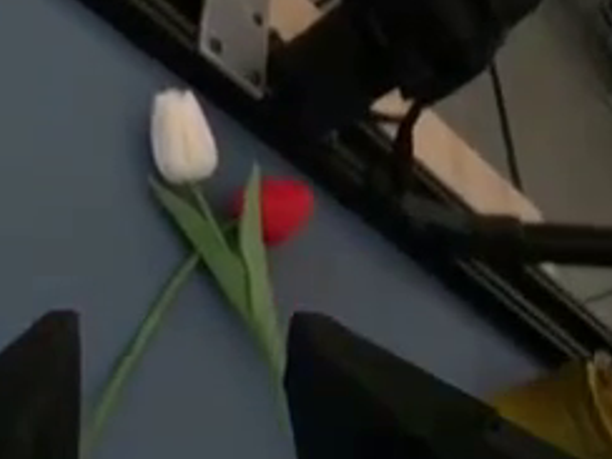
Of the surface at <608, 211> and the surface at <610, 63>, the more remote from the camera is the surface at <610, 63>.
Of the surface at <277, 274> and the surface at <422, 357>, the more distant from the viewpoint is the surface at <422, 357>.
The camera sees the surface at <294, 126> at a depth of 48 cm.
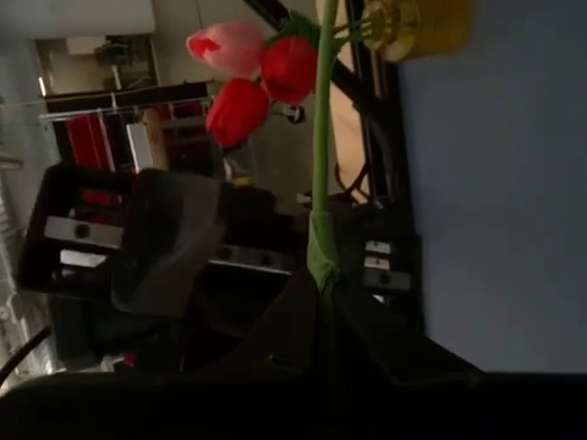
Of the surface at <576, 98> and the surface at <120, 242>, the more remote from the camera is the surface at <576, 98>.
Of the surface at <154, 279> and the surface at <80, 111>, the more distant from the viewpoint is the surface at <80, 111>.
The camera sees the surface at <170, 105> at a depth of 384 cm.
